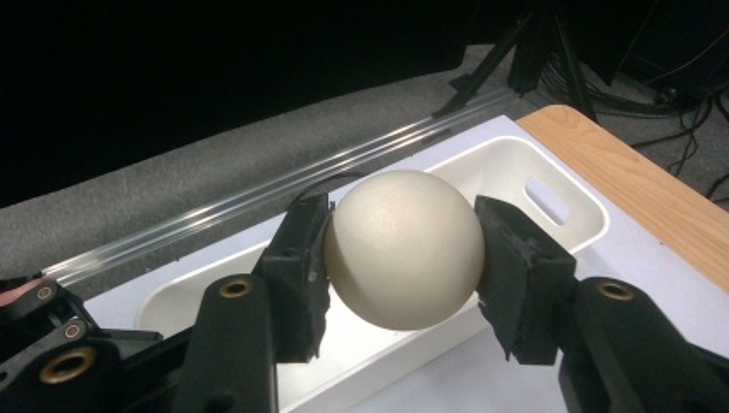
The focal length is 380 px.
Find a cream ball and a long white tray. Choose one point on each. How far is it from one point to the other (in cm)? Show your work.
Cream ball: pixel (399, 250), depth ≈ 8.3 cm
Long white tray: pixel (551, 172), depth ≈ 25.9 cm
Difference in the image plane ≈ 12.6 cm
Depth difference = 25.9 − 8.3 = 17.6 cm
Total distance = √(difference in the image plane² + depth difference²) = √(12.6² + 17.6²) = 21.6 cm
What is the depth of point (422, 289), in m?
0.083
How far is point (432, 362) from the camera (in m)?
0.274
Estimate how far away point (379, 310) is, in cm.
8.7
